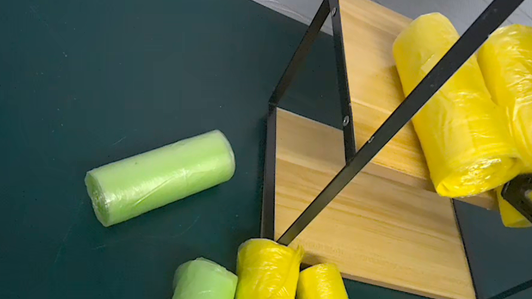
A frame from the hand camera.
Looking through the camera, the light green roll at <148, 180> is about 36 centimeters away.
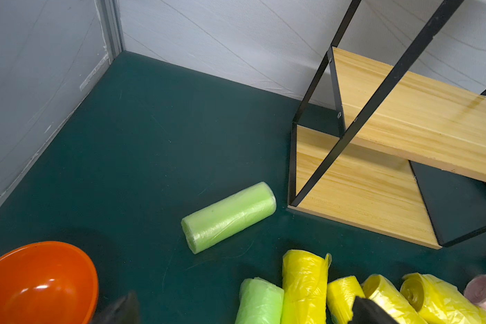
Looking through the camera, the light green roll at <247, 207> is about 34 centimeters away.
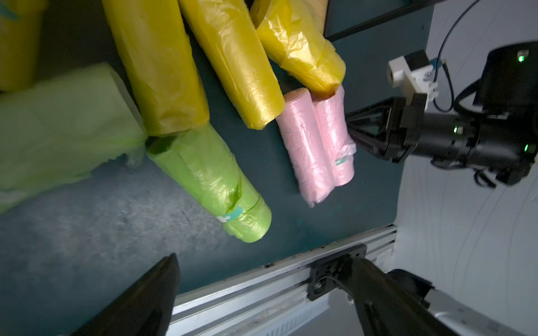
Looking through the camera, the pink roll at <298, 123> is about 23 centimeters away.
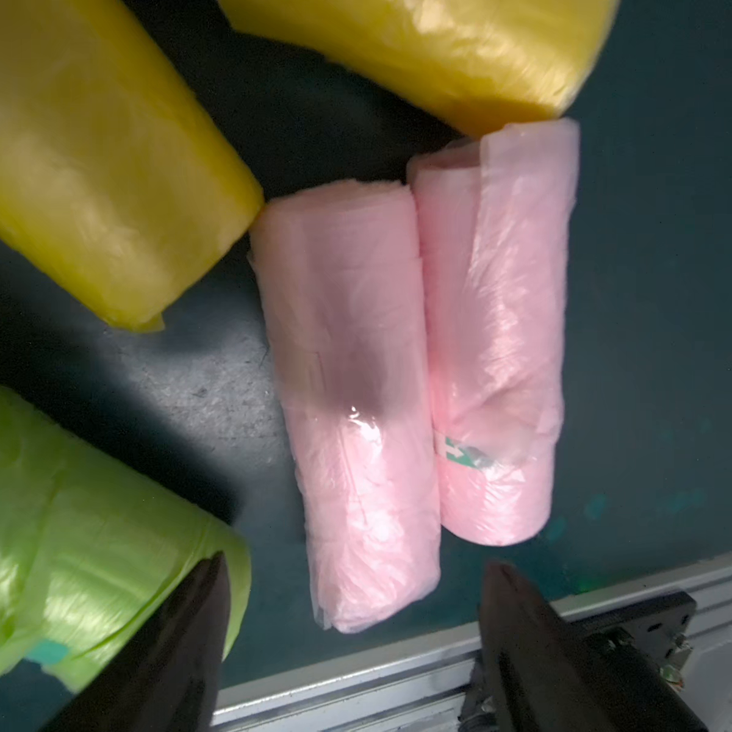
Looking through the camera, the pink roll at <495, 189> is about 11 centimeters away.
